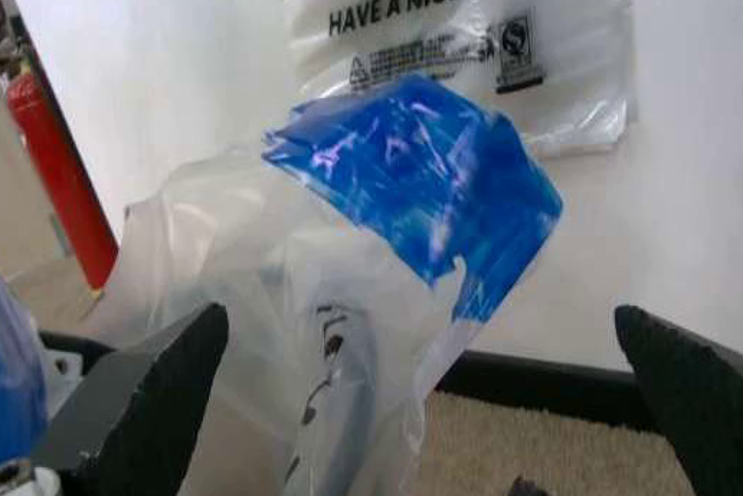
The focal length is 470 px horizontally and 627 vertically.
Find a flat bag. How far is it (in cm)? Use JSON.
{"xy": [477, 33], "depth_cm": 38.3}
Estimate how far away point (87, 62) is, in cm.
75.6
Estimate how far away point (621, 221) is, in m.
0.40
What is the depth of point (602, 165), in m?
0.39
